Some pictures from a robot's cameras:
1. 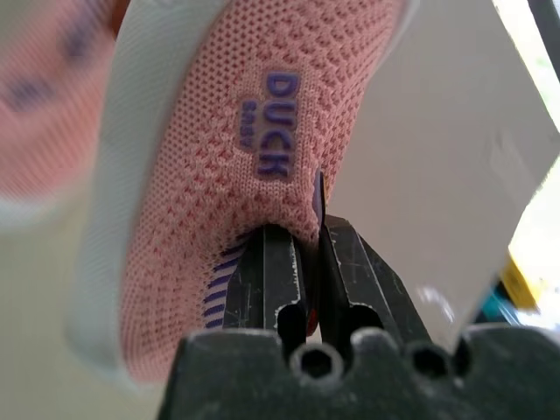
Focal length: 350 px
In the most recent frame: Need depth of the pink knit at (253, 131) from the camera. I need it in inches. About 3.0 inches.
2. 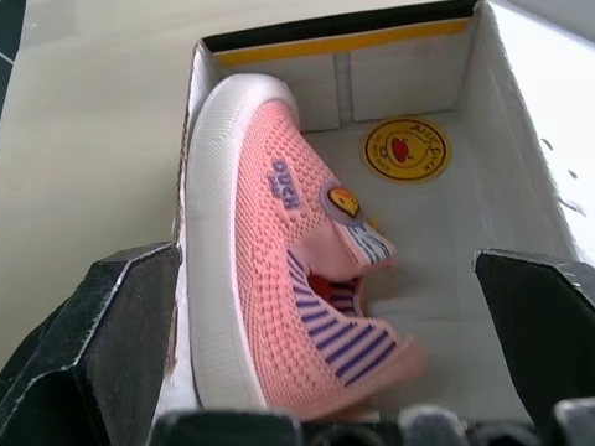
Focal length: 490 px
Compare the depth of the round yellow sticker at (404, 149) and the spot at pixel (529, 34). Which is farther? Farther: the round yellow sticker at (404, 149)
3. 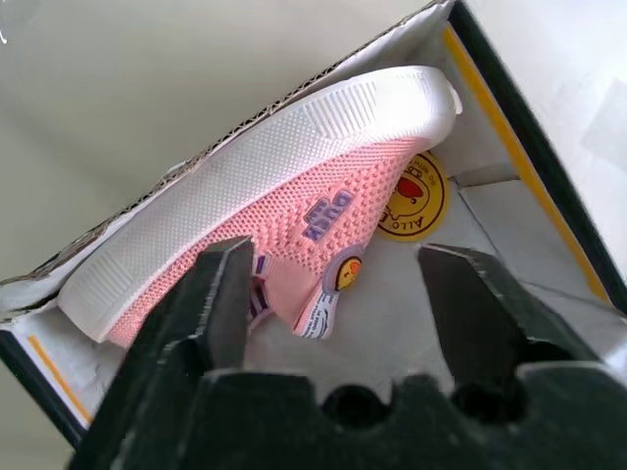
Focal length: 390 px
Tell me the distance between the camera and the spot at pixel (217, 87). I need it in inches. Around 7.4 inches.
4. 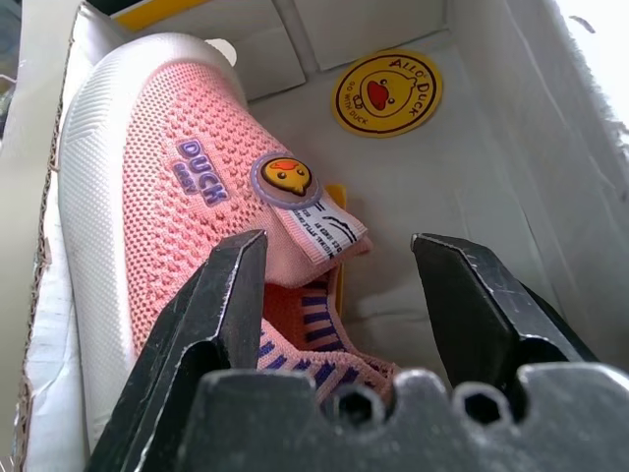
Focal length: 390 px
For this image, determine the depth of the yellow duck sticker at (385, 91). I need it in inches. Depth: 6.6 inches.
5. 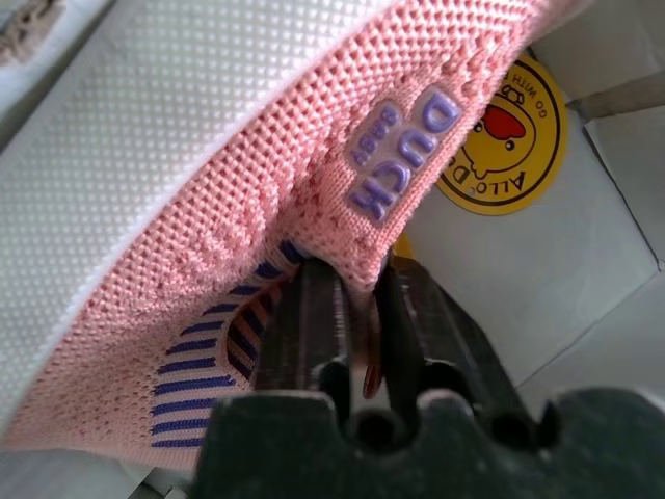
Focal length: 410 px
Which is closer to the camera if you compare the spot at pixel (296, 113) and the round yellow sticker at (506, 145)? The spot at pixel (296, 113) sits closer.
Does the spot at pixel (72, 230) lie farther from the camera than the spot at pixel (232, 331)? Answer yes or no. No.
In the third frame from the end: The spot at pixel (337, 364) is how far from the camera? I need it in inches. About 7.4 inches from the camera.
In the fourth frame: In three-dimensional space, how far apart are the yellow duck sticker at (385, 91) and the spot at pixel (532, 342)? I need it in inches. It comes to 5.3 inches.
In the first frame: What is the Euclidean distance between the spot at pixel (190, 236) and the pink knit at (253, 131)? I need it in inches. I get 1.2 inches.
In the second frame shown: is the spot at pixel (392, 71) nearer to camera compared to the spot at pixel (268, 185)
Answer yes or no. No.
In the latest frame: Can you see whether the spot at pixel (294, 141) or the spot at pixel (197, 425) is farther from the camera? Farther: the spot at pixel (197, 425)
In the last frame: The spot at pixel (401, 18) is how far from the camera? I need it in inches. 2.4 inches.
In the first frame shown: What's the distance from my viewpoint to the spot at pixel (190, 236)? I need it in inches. Its depth is about 3.3 inches.
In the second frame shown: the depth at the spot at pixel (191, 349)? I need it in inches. Roughly 6.2 inches from the viewpoint.
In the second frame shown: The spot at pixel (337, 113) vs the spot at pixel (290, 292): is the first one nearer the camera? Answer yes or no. No.
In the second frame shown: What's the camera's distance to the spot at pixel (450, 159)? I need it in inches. I'd say 10.0 inches.
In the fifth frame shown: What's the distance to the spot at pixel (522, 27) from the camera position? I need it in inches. Roughly 2.8 inches.
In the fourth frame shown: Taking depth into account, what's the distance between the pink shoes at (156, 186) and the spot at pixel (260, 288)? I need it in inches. roughly 1.7 inches
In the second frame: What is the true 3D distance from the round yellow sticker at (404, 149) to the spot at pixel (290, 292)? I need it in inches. About 4.7 inches, straight-line.
